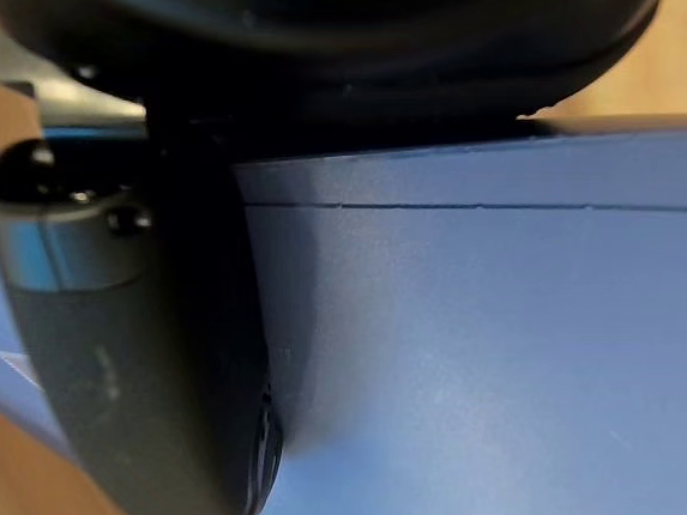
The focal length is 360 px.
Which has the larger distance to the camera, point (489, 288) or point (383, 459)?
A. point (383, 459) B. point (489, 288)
A.

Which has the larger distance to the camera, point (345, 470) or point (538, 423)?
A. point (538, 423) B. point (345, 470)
B.

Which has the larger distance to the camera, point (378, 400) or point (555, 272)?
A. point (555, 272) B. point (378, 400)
B.

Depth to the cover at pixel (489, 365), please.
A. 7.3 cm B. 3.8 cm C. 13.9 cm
A.

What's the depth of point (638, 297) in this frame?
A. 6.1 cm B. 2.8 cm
A.

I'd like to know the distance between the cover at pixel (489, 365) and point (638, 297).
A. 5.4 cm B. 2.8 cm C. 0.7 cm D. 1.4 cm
B.

